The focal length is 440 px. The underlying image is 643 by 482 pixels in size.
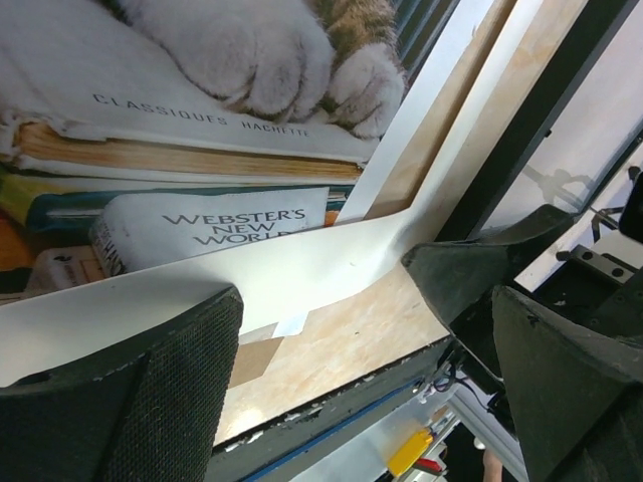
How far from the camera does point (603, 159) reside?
1.398 feet

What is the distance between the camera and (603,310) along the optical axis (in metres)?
0.21

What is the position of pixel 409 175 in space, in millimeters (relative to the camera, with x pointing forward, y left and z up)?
(183, -38, 28)

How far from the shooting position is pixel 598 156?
403 millimetres

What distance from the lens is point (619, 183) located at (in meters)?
0.62

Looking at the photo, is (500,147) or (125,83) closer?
(125,83)

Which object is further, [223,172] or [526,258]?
[526,258]

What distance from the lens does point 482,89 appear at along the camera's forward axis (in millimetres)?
176

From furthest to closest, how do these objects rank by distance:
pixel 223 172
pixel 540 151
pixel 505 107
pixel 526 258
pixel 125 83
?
pixel 540 151
pixel 526 258
pixel 505 107
pixel 223 172
pixel 125 83

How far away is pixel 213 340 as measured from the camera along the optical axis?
0.408 ft

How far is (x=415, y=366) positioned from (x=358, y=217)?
32.9cm

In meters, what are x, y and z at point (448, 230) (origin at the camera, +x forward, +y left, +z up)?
(0.249, -0.075, 0.006)

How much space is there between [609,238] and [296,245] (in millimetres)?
208

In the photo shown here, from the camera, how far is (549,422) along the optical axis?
3.82 inches

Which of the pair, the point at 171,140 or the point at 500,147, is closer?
the point at 171,140

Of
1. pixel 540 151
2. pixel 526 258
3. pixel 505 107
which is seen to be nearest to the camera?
pixel 505 107

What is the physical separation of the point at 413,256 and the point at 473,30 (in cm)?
9.8

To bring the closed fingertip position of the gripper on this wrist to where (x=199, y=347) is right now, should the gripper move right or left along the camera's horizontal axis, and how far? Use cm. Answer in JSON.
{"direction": "left", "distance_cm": 4.6}

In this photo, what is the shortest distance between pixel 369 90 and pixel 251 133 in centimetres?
4.0

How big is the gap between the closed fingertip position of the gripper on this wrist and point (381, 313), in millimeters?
137

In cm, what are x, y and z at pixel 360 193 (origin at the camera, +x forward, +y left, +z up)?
(16.3, -1.5, 1.8)

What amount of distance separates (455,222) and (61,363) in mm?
197

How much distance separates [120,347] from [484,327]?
7.90 inches

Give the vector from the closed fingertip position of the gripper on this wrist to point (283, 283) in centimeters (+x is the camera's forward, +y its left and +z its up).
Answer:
(2.2, 2.9, 0.3)

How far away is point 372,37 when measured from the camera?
0.12m

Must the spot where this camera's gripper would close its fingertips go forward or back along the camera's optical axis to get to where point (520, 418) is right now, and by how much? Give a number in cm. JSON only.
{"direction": "back", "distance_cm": 3.4}

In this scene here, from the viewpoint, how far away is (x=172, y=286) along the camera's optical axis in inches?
5.15
